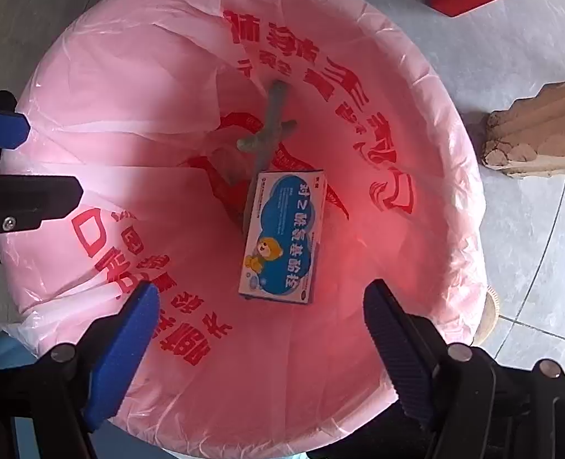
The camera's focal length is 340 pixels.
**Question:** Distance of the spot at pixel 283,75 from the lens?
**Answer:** About 224 millimetres from the camera.

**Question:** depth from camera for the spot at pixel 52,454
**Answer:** That's 41 millimetres.

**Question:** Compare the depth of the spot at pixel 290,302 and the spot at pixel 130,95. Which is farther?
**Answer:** The spot at pixel 290,302.

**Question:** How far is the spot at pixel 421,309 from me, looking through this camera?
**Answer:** It's roughly 133 millimetres from the lens.

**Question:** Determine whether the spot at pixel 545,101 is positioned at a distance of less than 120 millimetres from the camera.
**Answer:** no

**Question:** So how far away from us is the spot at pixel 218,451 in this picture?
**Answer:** The camera is 147 millimetres from the spot at pixel 218,451.

